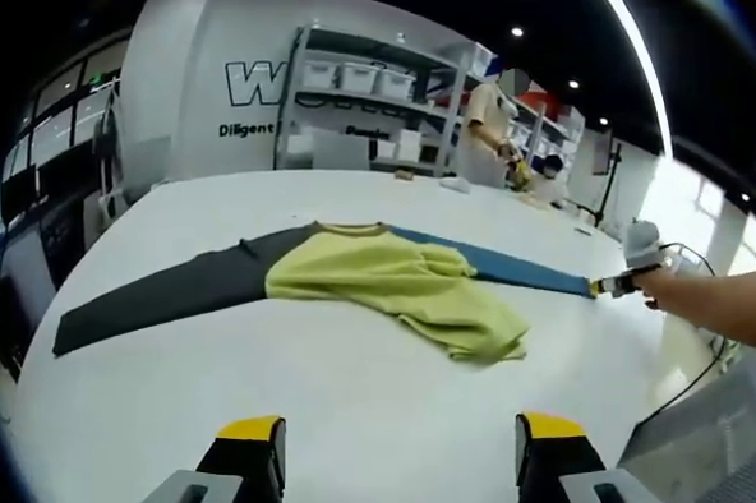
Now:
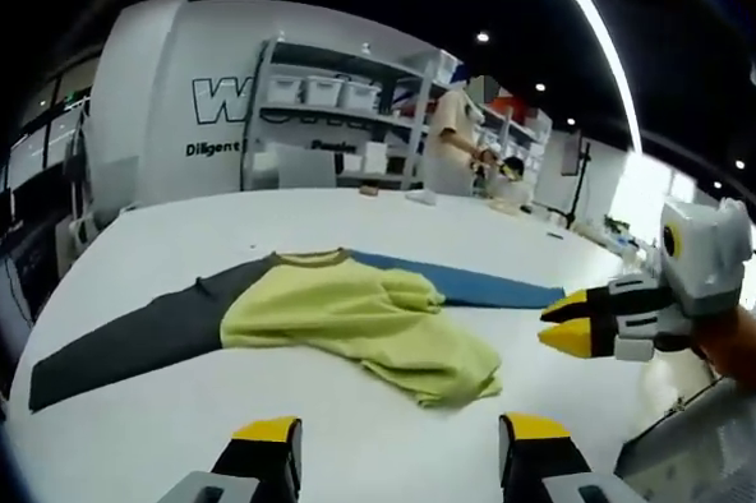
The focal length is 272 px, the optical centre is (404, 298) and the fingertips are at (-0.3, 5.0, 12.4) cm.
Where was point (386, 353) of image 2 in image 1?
[423, 309]
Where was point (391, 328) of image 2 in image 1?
[429, 289]
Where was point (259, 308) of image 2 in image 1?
[303, 266]
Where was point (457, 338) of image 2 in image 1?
[490, 302]
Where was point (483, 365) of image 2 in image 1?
[511, 328]
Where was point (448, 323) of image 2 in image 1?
[482, 290]
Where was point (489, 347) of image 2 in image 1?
[518, 314]
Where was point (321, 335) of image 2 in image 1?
[362, 291]
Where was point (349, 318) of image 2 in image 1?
[390, 278]
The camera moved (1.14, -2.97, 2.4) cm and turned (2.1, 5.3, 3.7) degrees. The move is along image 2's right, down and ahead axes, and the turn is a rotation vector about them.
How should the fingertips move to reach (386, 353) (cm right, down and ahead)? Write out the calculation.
Same point in image 1: (423, 309)
Lens distortion: small
Corrected for the turn = (423, 309) rotated by (-2.1, -5.3, -3.7) degrees = (399, 319)
Disparity in y = 319 - 353 = -34 px
Pixels from centre = 319 - 298 = 21 px
Depth = (focal length · move down - pixels from centre · move ahead) / disparity = (272 · (-2.97) - 21 · 2.4) / (-34) = (-807.84 - 50.4) / (-34) = -858.24 / (-34) = 25.2 cm
Right of the camera = (x - centre x) · depth / focal length = (386 - 404) · 25.2 / 272 = -1.7 cm
Down from the camera = (y - centre y) · depth / focal length = (353 - 298) · 25.2 / 272 = 5.1 cm
From the fingertips = (right, down, depth) - fingertips = (-1.7, 5.1, 25.2) - (-0.3, 5.0, 12.4) = (-1.4, 0.1, 12.8) cm
Would the fingertips close on that exact spot? no
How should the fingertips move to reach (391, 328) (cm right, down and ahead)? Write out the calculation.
Same point in image 1: (429, 289)
Lens distortion: small
Corrected for the turn = (429, 289) rotated by (-2.1, -5.3, -3.7) degrees = (403, 298)
Disparity in y = 298 - 328 = -30 px
Pixels from centre = 298 - 298 = 0 px
Depth = (focal length · move down - pixels from centre · move ahead) / disparity = (272 · (-2.97) - 0 · 2.4) / (-30) = (-807.84 - 0) / (-30) = -807.84 / (-30) = 26.9 cm
Right of the camera = (x - centre x) · depth / focal length = (391 - 404) · 26.9 / 272 = -1.3 cm
Down from the camera = (y - centre y) · depth / focal length = (328 - 298) · 26.9 / 272 = 3.0 cm
From the fingertips = (right, down, depth) - fingertips = (-1.3, 3.0, 26.9) - (-0.3, 5.0, 12.4) = (-1.0, -2.0, 14.5) cm
Would the fingertips close on that exact spot? no
